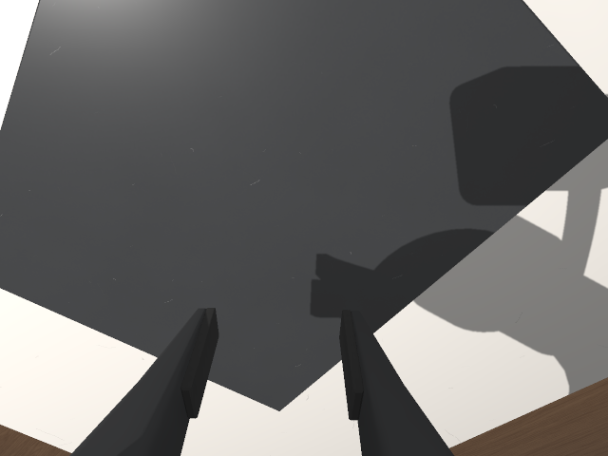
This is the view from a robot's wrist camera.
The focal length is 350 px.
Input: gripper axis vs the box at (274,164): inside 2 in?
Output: yes
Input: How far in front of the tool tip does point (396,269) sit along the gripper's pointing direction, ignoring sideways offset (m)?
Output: 0.056 m
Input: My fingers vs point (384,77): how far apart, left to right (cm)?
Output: 3.5 cm right
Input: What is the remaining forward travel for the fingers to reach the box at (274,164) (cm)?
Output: 5.7 cm
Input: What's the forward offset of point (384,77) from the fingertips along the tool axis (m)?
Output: 0.056 m
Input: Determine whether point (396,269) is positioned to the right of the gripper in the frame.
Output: yes
